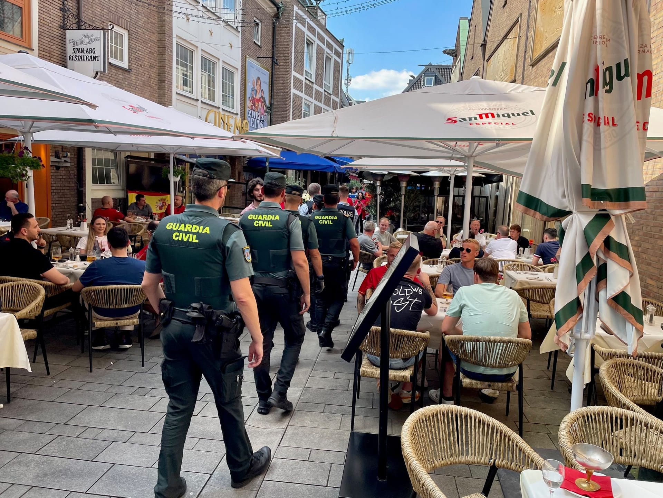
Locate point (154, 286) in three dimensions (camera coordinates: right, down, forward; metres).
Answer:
(-1.09, 0.23, 2.96)

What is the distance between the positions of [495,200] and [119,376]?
16.1 meters

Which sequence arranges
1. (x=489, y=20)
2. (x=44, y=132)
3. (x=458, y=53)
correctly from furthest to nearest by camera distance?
(x=458, y=53) → (x=489, y=20) → (x=44, y=132)

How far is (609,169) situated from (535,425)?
2510mm

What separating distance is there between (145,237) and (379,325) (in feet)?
24.0

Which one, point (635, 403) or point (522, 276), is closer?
point (635, 403)

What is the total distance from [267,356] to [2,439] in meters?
1.99

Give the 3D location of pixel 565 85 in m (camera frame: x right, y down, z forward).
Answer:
(1.25, -0.87, 2.58)

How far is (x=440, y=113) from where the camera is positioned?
452 centimetres

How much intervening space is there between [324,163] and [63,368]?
13255 mm

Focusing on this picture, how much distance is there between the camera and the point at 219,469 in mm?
3248

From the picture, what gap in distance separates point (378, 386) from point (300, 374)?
94 centimetres

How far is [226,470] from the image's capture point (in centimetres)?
324

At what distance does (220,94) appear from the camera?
1934cm

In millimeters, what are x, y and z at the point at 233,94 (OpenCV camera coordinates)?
(-4209, -6643, 20719)

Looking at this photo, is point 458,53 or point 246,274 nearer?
point 246,274

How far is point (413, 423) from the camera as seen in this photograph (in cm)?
231

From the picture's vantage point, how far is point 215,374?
2.76 meters

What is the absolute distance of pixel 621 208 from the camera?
248 centimetres

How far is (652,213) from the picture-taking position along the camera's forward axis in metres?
6.26

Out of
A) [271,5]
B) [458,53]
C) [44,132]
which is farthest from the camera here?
[458,53]

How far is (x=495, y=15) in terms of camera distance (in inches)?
707

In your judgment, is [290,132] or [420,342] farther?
[290,132]
